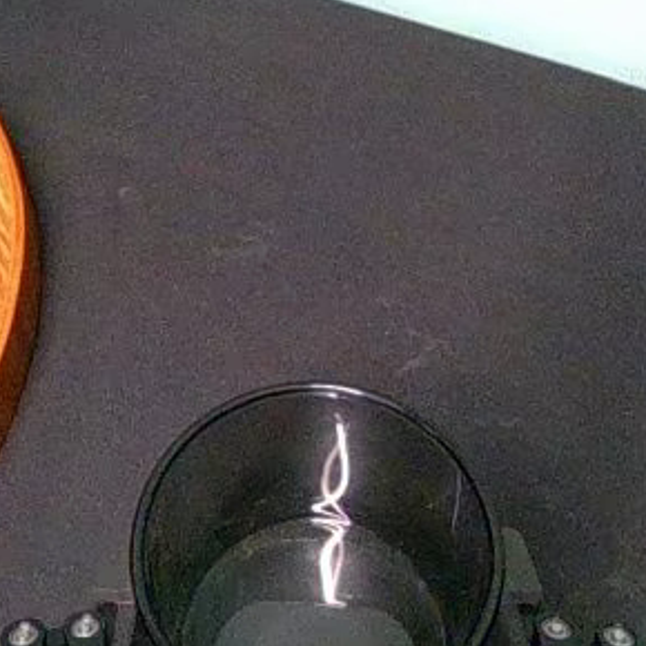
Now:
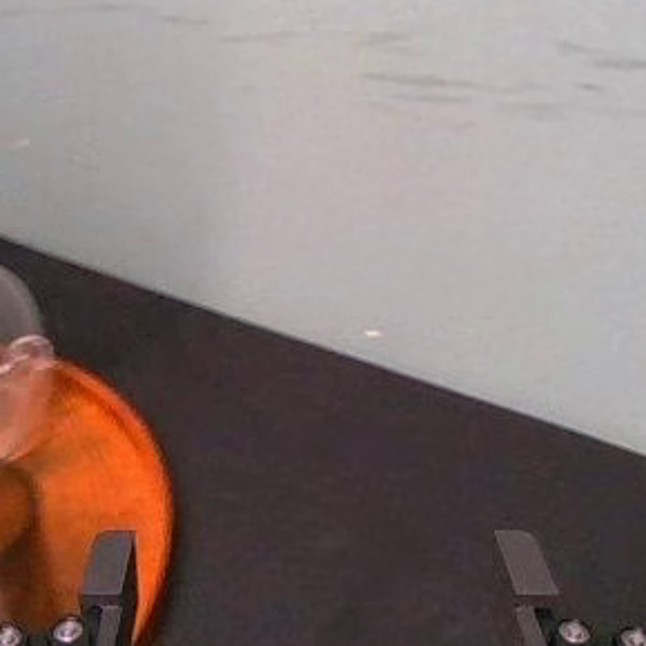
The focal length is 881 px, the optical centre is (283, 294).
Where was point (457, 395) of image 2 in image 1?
[415, 26]
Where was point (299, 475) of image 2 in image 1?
[206, 155]
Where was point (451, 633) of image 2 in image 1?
[398, 361]
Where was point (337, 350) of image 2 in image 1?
out of view
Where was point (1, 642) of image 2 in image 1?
on the gripper
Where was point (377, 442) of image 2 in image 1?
[308, 100]
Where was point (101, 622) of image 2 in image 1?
on the gripper
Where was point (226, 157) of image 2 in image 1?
out of view
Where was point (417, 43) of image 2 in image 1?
out of view
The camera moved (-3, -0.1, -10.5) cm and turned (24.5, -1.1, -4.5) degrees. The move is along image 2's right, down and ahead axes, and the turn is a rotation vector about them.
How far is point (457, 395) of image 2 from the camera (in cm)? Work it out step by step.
Same point in image 1: (415, 26)
Lens distortion: small
Without the rotation = (415, 26) rotated by (-24.5, 1.1, 4.5) degrees = (433, 422)
Disparity in y = 422 − 395 = 27 px
Pixels from centre = 422 − 294 = 128 px
Depth = (focal length × move down − pixels from centre × move ahead) ÷ disparity = (881 × (-0.1) − 128 × (-10.5)) ÷ 27 = (-88.1 − (-1344)) ÷ 27 = 1255.9 ÷ 27 = 46.5 cm
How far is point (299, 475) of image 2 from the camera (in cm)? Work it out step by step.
Same point in image 1: (206, 155)
Lens distortion: small
Without the rotation = (206, 155) rotated by (-24.5, 1.1, 4.5) degrees = (218, 533)
Disparity in x = 218 − 299 = -81 px
Pixels from centre = 218 − 283 = -65 px
Depth = (focal length × move right − pixels from centre × move ahead) ÷ disparity = (881 × (-3) − (-65) × (-10.5)) ÷ (-81) = (-2643 − 682.5) ÷ (-81) = -3325.5 ÷ (-81) = 41.1 cm
